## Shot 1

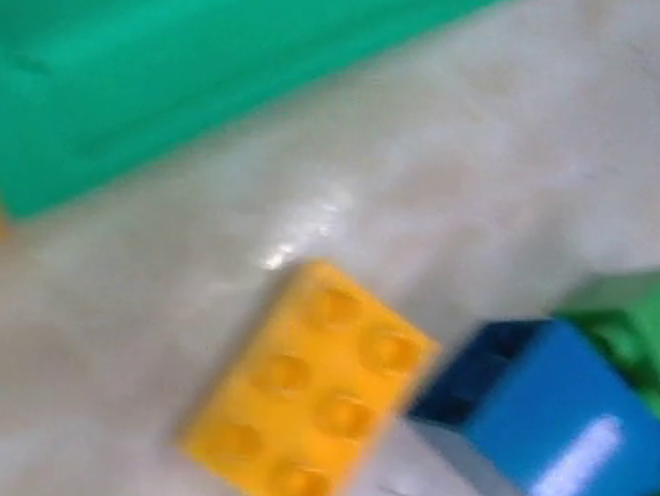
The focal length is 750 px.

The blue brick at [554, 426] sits 14.9 cm from the camera.
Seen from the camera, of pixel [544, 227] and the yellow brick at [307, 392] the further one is pixel [544, 227].
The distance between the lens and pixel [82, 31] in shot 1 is 11.7 cm.
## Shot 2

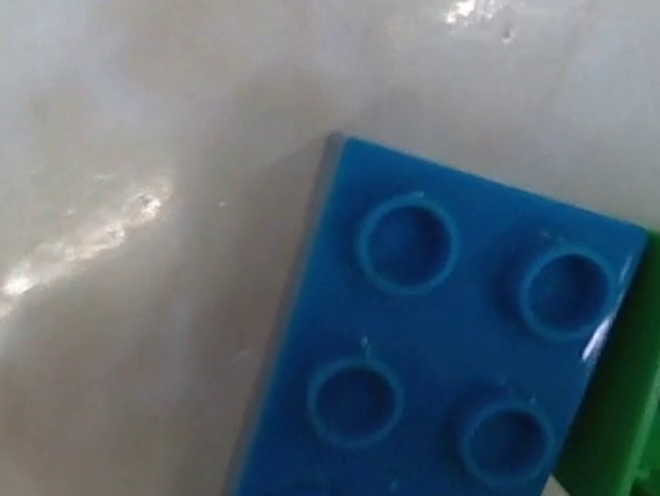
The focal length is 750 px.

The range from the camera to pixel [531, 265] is 7.0 cm.
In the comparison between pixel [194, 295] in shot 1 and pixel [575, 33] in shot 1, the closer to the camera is pixel [194, 295] in shot 1.
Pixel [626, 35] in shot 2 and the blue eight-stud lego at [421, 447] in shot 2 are 5.4 cm apart.
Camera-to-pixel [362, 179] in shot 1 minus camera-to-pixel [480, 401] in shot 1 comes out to 2.9 cm.
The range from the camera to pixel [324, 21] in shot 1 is 14.1 cm.
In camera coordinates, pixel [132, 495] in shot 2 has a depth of 9.5 cm.
